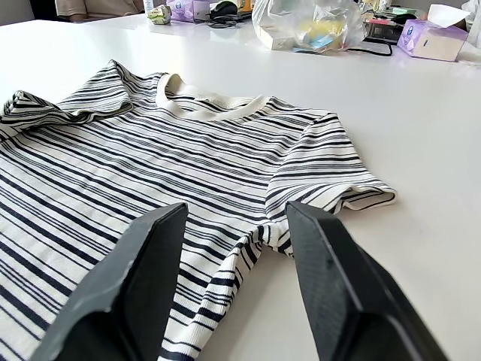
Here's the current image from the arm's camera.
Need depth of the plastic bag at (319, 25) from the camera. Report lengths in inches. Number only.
21.4
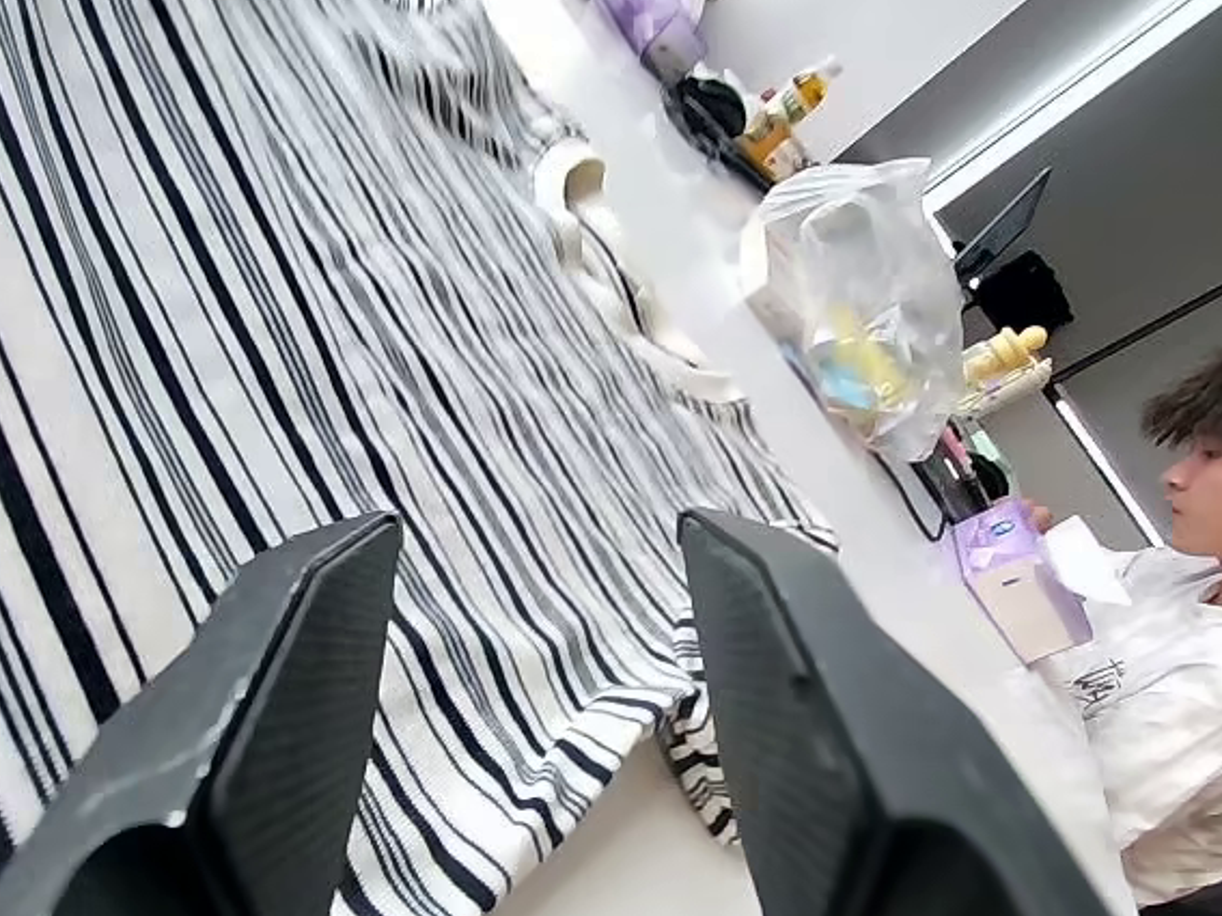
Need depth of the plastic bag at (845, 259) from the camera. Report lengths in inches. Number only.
21.3
